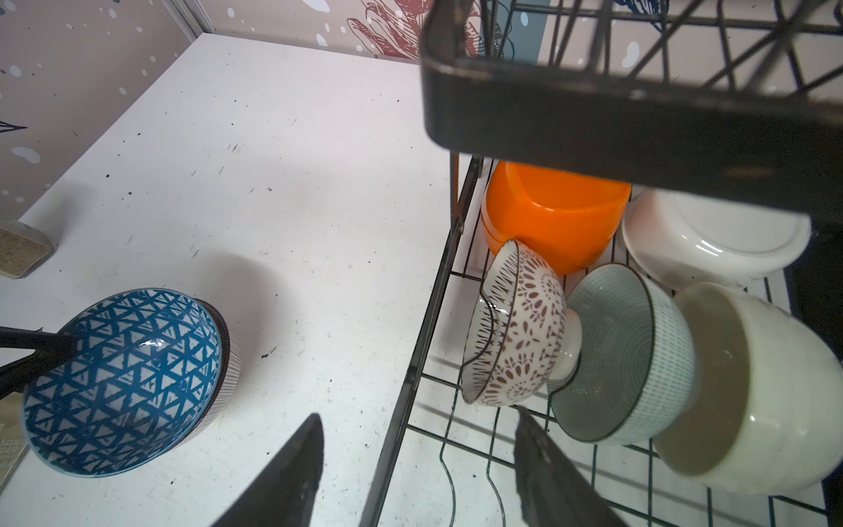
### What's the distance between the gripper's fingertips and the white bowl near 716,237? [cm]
25.5

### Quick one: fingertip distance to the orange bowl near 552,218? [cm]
17.4

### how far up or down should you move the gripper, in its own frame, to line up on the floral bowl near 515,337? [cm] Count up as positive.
-2.2

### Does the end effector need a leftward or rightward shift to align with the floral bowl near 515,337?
right

